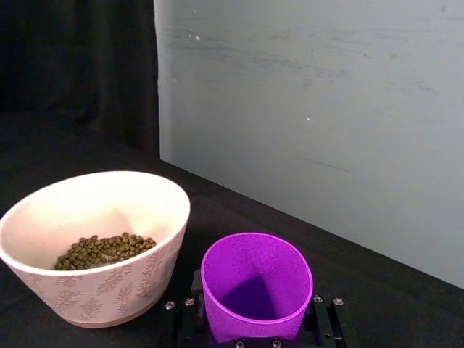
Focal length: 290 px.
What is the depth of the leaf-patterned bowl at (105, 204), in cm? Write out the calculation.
Real size ≈ 13.3 cm
Edge pixels: (94, 173), (94, 327)
Apparent size = 327 − 173 = 154 px
Distance from the camera = focal length × real size ÷ apparent size = 290 × 13.3 ÷ 154 = 25.0 cm
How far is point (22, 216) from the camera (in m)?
0.21
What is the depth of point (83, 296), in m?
0.17
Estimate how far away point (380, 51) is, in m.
0.49
